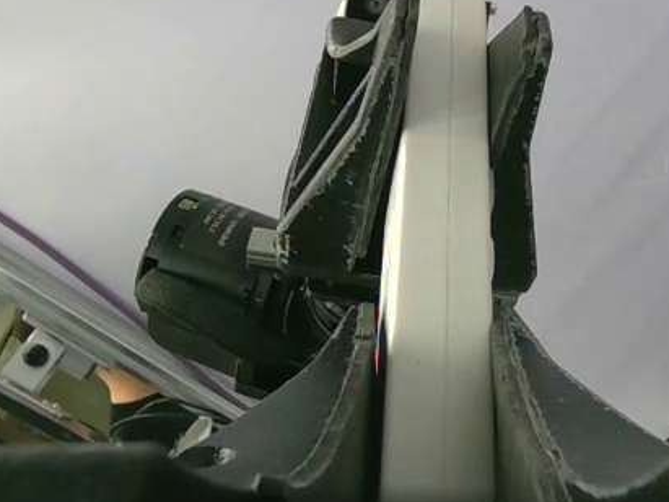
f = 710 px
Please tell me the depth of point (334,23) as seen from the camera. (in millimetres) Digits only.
239
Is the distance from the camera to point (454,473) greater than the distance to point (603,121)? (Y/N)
N
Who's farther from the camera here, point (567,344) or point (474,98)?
point (567,344)
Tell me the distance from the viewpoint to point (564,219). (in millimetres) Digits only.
614
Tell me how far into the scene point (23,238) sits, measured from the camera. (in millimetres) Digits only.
743
